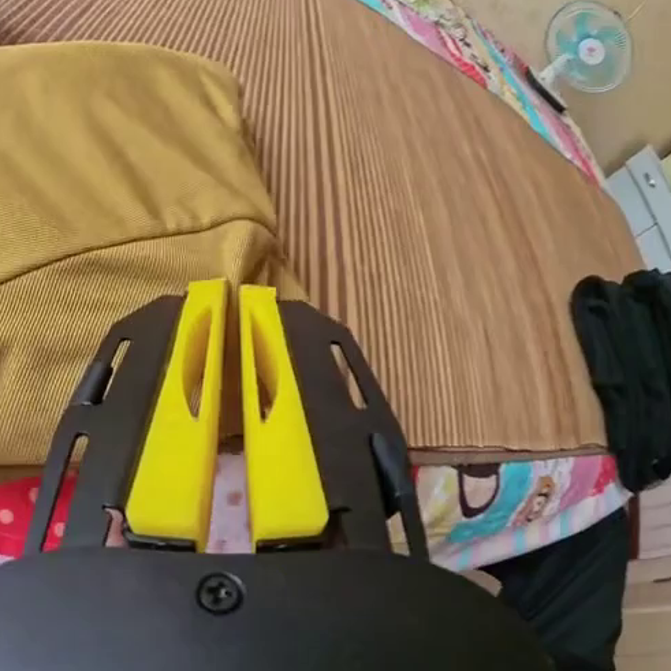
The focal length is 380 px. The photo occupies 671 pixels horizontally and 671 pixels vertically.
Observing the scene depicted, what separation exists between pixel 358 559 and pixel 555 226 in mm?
870

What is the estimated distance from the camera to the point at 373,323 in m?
0.308

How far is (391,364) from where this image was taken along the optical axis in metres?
0.304

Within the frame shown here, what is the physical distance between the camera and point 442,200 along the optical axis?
1.490 feet

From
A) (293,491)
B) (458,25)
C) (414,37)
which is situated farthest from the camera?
(458,25)

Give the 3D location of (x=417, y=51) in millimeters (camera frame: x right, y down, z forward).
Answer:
(218, -613, 718)

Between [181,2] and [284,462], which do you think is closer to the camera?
[284,462]

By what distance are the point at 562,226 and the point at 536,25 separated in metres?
1.408

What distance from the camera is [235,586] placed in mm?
50

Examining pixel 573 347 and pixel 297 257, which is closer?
pixel 297 257

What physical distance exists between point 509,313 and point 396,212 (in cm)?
18.5

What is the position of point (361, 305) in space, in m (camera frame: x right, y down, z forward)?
(0.021, -0.023, 0.308)

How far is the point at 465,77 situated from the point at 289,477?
42.81 inches

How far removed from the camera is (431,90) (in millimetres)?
637

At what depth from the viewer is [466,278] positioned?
41.5 cm

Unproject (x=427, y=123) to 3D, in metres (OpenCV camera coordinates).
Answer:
(0.158, -0.322, 0.551)

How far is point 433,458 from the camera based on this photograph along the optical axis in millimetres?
310

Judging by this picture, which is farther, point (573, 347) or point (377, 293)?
point (573, 347)

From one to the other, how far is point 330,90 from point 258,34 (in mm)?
127

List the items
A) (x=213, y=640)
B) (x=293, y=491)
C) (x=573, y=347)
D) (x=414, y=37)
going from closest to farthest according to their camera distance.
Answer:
1. (x=213, y=640)
2. (x=293, y=491)
3. (x=573, y=347)
4. (x=414, y=37)

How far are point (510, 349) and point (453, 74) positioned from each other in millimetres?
728

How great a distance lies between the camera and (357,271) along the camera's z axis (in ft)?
1.049

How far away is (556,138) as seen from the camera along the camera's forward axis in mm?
1162
